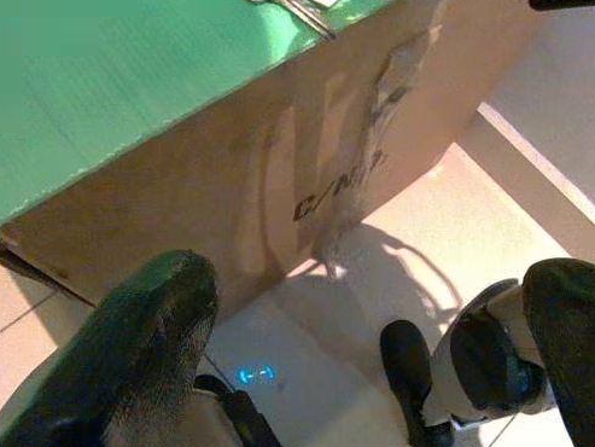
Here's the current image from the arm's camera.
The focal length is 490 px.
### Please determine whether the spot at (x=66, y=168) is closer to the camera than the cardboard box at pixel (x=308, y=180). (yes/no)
yes

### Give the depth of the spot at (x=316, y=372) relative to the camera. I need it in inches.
The camera is 26.5 inches from the spot at (x=316, y=372).

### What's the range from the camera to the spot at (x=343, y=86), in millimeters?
That's 317 millimeters.

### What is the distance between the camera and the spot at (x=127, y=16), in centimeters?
Looks like 23.5 centimeters.

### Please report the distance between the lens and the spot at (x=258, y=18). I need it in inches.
Depth: 9.3 inches.

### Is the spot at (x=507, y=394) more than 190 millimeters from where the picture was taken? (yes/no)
yes

